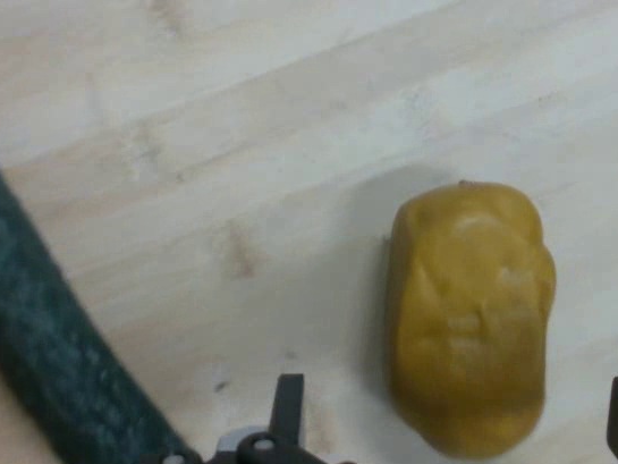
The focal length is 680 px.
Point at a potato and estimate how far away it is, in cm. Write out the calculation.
Pixel: (470, 315)
Opposite edges: (460, 458), (478, 183)
Apparent size = sqrt((478 - 460)**2 + (458 - 183)**2) = 276 px
Physical size ~ 9.3 cm
Depth = focal length * physical size / apparent size = 680 * 9.3 / 276 = 22.9 cm
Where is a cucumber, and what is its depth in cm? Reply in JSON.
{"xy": [56, 364], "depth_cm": 22.7}
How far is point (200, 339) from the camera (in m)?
0.257
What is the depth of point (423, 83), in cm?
27.3
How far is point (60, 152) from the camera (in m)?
0.261
